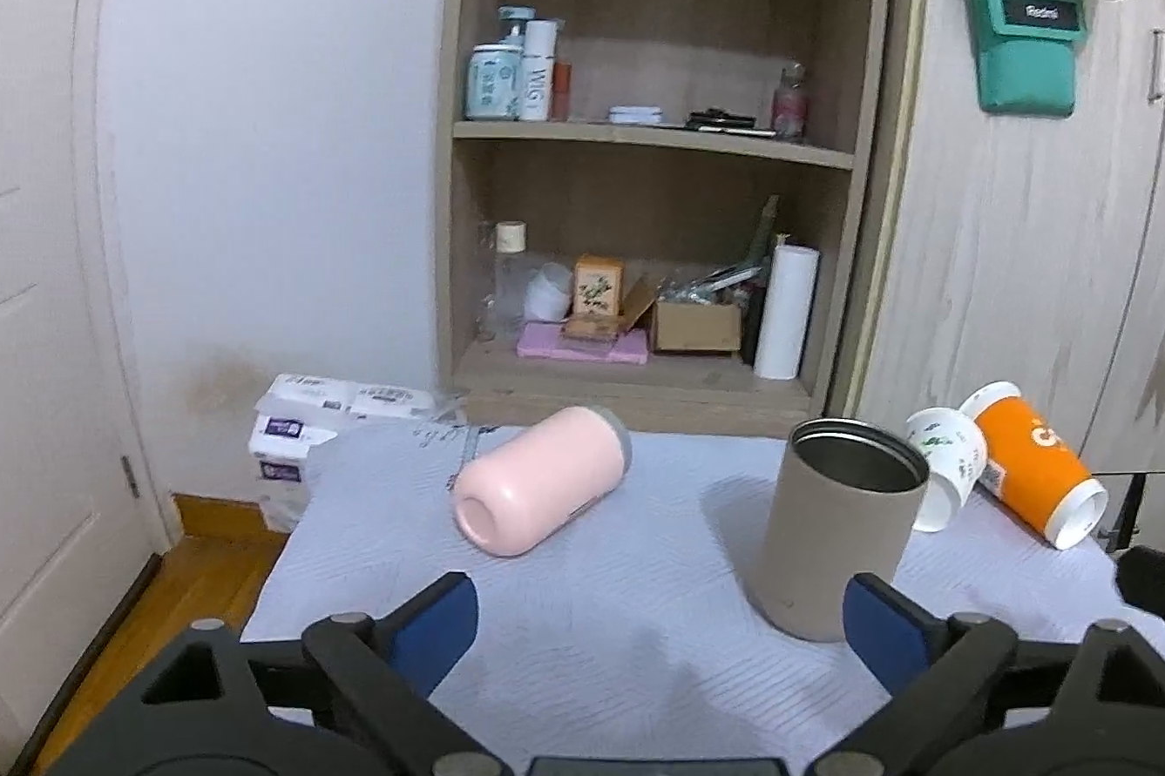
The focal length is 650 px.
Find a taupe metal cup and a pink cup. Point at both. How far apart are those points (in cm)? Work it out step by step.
Taupe metal cup: at (841, 529), depth ≈ 29.6 cm
Pink cup: at (543, 479), depth ≈ 36.7 cm
Difference in the image plane ≈ 15.3 cm
Depth difference = 36.7 - 29.6 = 7.1 cm
Total distance = √(difference in the image plane² + depth difference²) = √(15.3² + 7.1²) = 16.9 cm
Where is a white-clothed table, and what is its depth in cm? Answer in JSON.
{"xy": [612, 658], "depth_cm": 31.1}
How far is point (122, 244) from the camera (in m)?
0.974
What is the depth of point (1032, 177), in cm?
62.5
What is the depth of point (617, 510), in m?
0.426
